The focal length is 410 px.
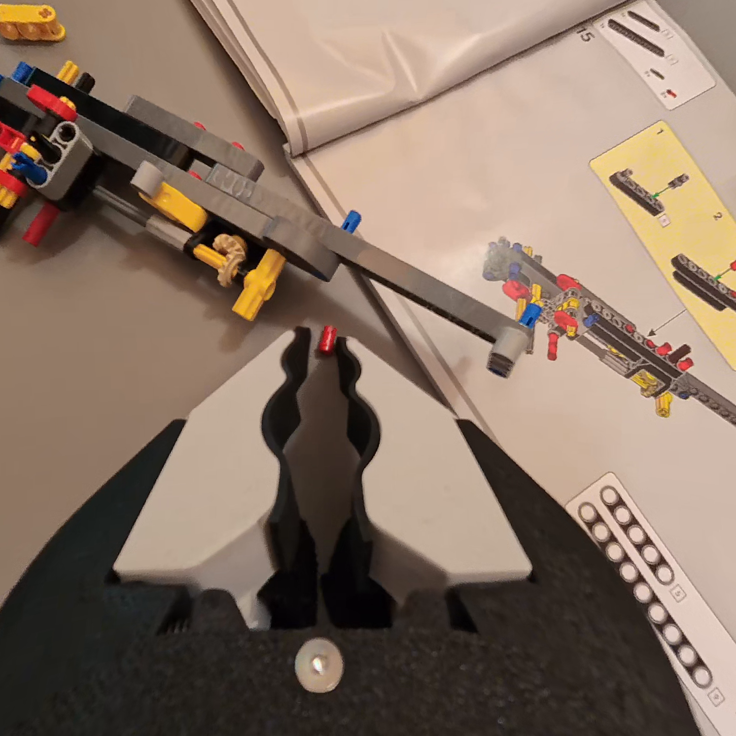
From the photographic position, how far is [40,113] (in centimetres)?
13.4

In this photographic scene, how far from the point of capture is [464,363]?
159mm

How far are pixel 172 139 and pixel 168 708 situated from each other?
15.6 cm

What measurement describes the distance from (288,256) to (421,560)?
101 mm

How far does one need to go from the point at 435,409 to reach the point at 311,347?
0.07 metres

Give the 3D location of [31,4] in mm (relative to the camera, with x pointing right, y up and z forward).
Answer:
(-138, 148, 159)

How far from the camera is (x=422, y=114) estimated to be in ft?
0.58

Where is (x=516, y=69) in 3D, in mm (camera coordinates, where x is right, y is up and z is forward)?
(62, 128, 190)

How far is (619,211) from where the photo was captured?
0.606 ft

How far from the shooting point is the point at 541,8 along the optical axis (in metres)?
0.18

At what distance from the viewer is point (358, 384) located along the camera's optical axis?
107 mm

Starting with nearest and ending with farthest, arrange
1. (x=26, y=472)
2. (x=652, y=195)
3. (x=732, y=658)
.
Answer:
(x=26, y=472)
(x=732, y=658)
(x=652, y=195)

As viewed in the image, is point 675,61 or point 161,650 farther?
point 675,61

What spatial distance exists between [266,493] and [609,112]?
0.22m

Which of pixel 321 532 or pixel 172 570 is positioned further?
pixel 321 532

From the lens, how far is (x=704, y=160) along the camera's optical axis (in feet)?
0.65

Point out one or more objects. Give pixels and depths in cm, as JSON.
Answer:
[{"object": "small red pin", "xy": [326, 338], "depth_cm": 14.9}, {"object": "open instruction booklet", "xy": [472, 160], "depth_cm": 17.7}]

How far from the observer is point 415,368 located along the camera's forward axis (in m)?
0.16
